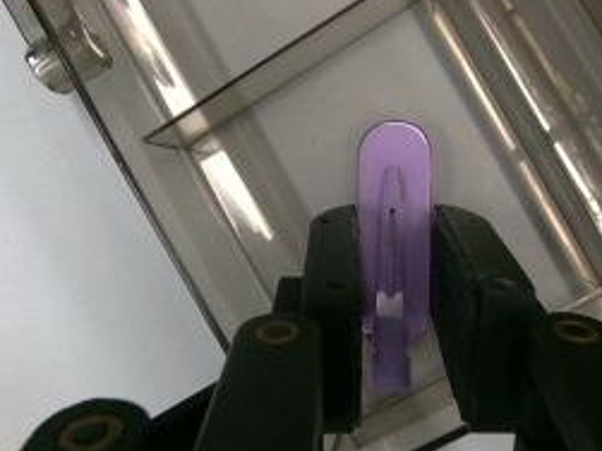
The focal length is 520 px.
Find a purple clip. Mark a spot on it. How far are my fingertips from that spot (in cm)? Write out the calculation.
Where the fingertips would meet: pixel (395, 253), depth ~ 11.2 cm
Purple clip: pixel (394, 205), depth ~ 8.6 cm
Forward = object depth - fingertip depth = 8.6 - 11.2 = -2.6 cm
Right of the fingertips ~ -0.2 cm
Down from the fingertips ~ -0.9 cm
Straight-line distance = sqrt(forward**2 + right**2 + down**2) = sqrt((-2.6)**2 + (-0.2)**2 + (-0.9)**2) = 2.8 cm
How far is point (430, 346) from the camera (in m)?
0.096
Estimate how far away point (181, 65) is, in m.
0.115
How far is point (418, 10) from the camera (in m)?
0.109
